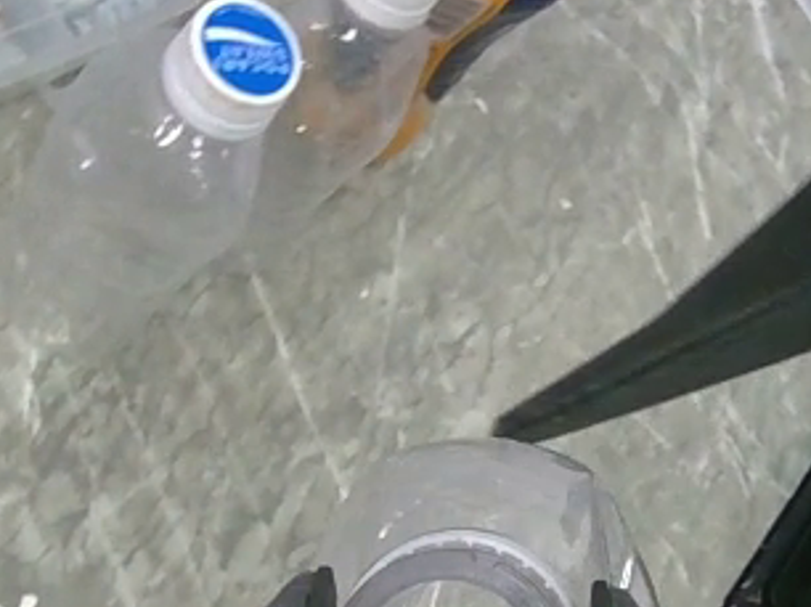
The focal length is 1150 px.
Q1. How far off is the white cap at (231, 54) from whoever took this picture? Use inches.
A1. 11.3 in

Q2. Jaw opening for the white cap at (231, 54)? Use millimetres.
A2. 30 mm

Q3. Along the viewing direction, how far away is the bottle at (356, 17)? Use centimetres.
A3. 33.8 cm

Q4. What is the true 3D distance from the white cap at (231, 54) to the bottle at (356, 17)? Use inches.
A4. 2.5 in

